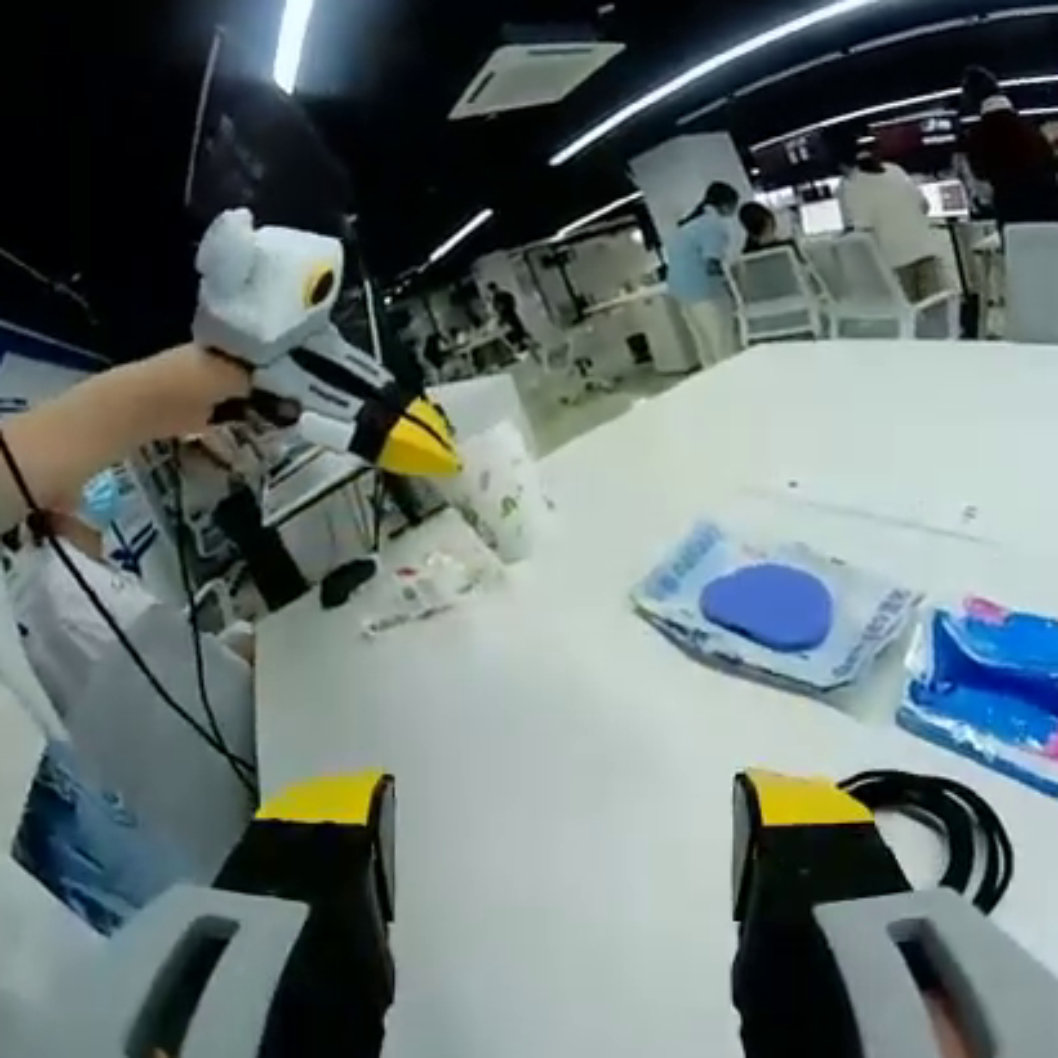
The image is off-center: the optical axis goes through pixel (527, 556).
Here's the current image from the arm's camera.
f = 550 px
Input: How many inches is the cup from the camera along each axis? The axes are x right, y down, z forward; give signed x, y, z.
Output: -1.2, -0.9, 12.9
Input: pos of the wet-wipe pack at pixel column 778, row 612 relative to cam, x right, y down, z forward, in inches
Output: 6.3, 2.2, 14.1
